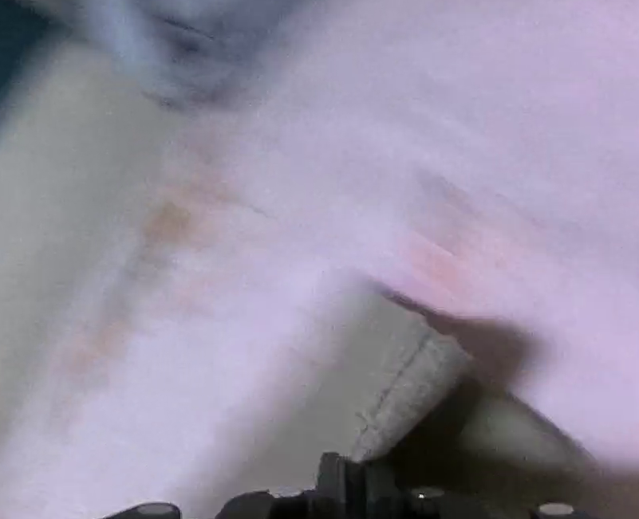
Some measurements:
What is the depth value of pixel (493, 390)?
16 cm
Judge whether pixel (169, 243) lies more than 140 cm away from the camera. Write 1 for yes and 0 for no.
0
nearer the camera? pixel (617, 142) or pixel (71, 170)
pixel (617, 142)
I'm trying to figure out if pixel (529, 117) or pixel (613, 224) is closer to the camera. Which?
pixel (613, 224)
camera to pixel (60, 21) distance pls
158 cm
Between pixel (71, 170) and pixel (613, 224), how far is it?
180 cm
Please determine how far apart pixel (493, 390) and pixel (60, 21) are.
181 cm
